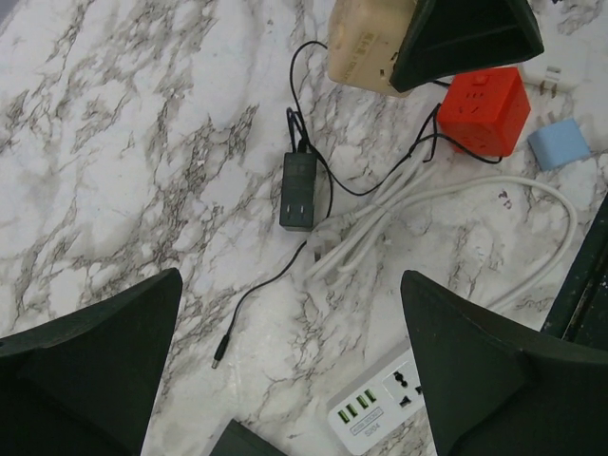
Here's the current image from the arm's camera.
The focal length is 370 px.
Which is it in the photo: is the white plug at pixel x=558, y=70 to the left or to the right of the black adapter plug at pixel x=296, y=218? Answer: Right
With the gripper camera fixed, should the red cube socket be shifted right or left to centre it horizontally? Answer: Left
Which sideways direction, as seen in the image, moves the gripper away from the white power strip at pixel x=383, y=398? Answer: Left
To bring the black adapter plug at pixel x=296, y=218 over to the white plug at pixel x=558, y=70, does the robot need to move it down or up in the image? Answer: Up
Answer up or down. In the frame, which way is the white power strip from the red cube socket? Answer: Down
